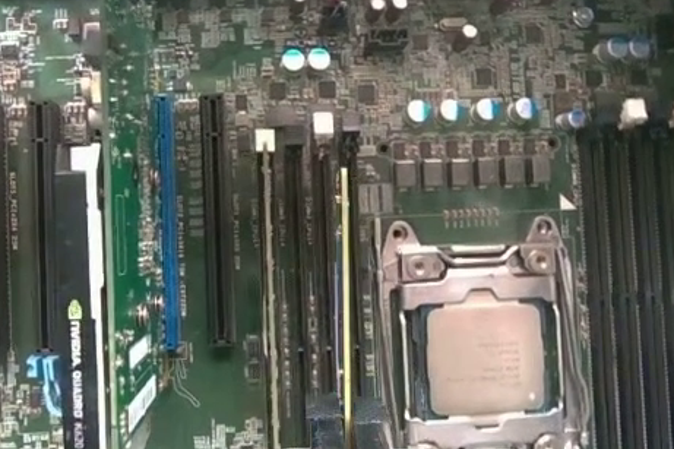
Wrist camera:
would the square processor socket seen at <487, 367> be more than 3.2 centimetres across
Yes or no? Yes.
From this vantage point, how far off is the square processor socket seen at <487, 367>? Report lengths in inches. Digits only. 8.3
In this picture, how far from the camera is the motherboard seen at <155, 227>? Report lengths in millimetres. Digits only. 192
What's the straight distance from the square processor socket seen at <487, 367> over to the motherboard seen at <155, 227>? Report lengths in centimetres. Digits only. 12.9
